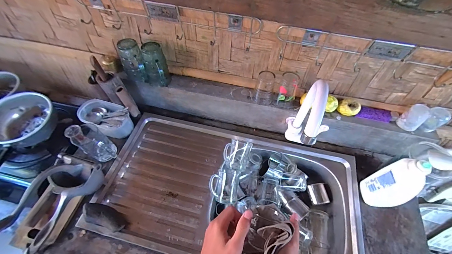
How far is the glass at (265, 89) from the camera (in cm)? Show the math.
Edges: (267, 70), (261, 104)
Physical size ≈ 10.7 cm
Size in the image = √((267 - 261)² + (104 - 70)²) = 35 px
Focal length ≈ 200 px
Depth = focal length · physical size / size in the image = 200 · 10.7 / 35 = 61.1 cm
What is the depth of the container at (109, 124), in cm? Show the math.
Edges: (83, 103), (132, 131)
Physical size ≈ 19.6 cm
Size in the image = √((132 - 83)² + (131 - 103)²) = 56 px
Depth = focal length · physical size / size in the image = 200 · 19.6 / 56 = 70.0 cm
